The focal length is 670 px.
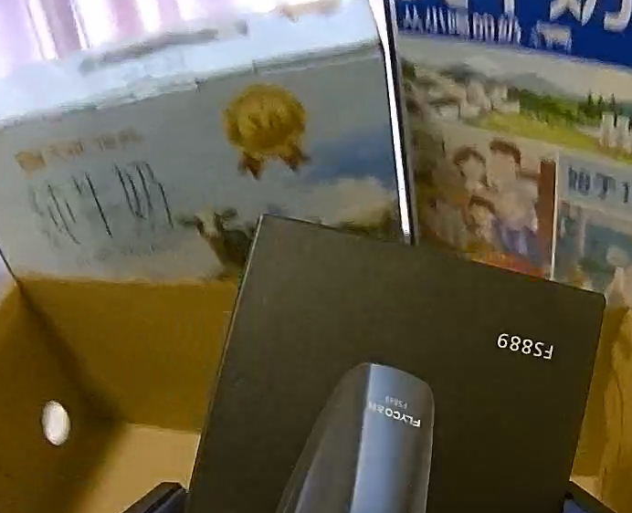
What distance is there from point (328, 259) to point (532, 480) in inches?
2.10

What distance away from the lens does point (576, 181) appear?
38.7cm

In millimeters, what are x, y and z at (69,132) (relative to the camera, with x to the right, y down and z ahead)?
(-146, -75, 385)

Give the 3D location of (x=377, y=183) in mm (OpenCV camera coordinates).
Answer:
(37, -44, 411)

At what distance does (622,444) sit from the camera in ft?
0.769

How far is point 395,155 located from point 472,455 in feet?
1.001

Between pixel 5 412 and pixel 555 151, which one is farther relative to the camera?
pixel 555 151

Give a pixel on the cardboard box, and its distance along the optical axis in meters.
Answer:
(94, 374), 0.405 meters

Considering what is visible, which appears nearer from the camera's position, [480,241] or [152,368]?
[152,368]

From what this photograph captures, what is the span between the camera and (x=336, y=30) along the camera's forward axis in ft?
1.258

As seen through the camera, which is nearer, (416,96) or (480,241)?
(416,96)

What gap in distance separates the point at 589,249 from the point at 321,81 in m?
0.195

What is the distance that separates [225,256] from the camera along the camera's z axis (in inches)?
17.36

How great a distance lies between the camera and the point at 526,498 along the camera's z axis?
4.35 inches

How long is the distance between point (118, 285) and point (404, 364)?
26.2 cm

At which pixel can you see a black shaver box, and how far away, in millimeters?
[397, 429], 109 millimeters

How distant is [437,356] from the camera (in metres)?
0.116

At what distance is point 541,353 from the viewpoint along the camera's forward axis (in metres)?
0.115

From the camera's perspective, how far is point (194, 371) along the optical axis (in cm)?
37.5
